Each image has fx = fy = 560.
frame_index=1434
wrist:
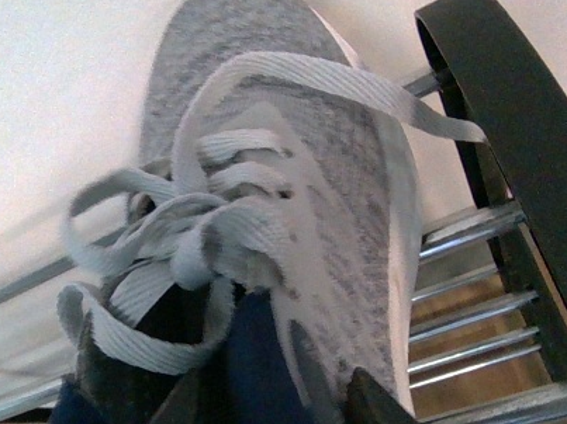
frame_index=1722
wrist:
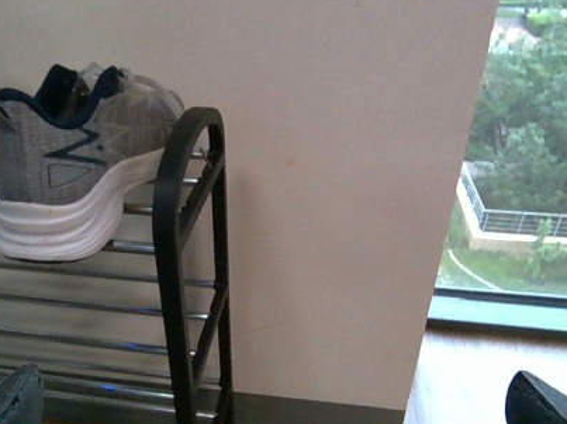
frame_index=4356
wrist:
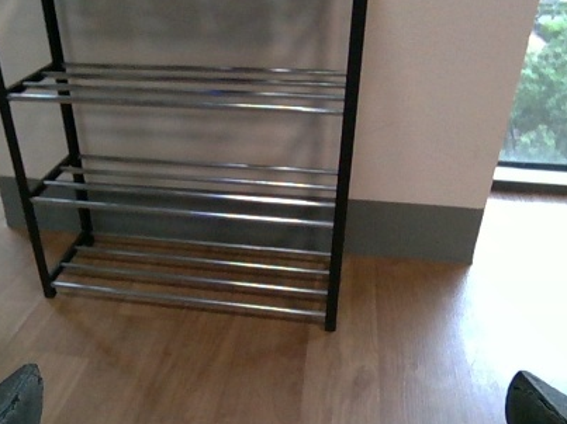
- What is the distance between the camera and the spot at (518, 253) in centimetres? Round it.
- 113 cm.
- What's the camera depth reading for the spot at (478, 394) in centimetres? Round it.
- It's roughly 80 cm from the lens.
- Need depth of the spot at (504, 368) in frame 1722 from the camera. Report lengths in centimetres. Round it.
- Close to 112 cm.
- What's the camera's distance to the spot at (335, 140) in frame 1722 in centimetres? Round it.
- Close to 60 cm.
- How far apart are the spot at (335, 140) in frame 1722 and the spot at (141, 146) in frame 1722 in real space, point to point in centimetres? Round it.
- Close to 23 cm.
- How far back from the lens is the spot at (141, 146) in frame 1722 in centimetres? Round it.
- About 46 cm.
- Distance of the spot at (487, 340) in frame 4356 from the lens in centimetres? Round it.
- Roughly 90 cm.
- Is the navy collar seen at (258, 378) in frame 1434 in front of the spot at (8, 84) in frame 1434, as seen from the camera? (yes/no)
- yes
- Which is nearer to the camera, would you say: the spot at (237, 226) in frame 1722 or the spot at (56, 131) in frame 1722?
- The spot at (56, 131) in frame 1722 is closest.
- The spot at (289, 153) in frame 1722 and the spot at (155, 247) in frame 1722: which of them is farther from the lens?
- the spot at (289, 153) in frame 1722
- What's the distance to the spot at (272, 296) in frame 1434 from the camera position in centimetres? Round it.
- Around 9 cm.
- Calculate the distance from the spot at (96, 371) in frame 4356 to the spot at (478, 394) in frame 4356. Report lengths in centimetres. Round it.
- Best guess: 56 cm.
